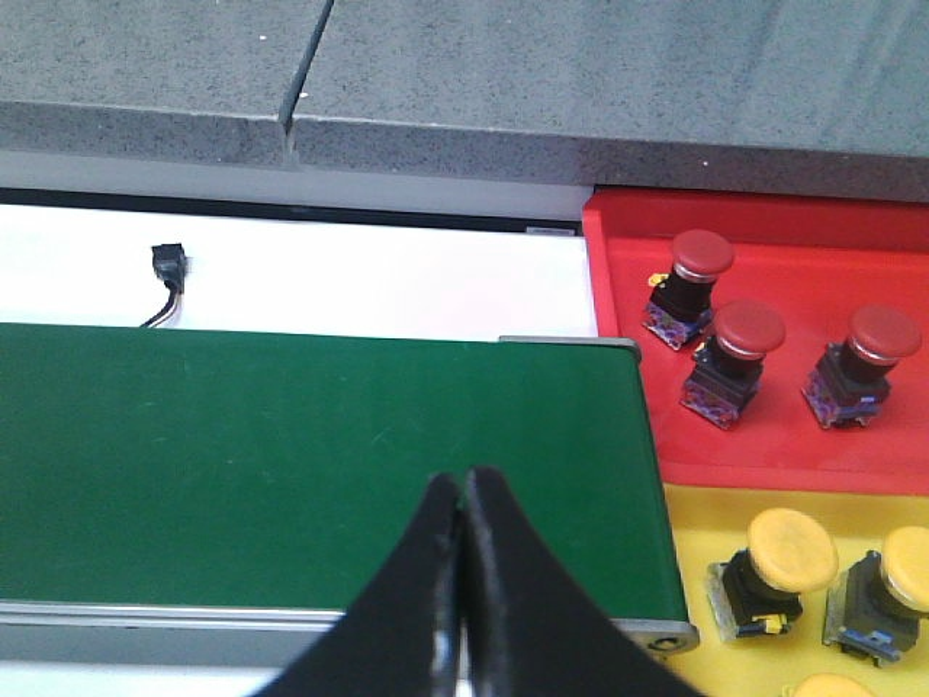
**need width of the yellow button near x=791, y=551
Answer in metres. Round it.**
0.04 m

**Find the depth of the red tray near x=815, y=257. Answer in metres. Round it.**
0.55 m

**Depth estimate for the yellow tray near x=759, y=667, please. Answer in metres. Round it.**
0.34 m

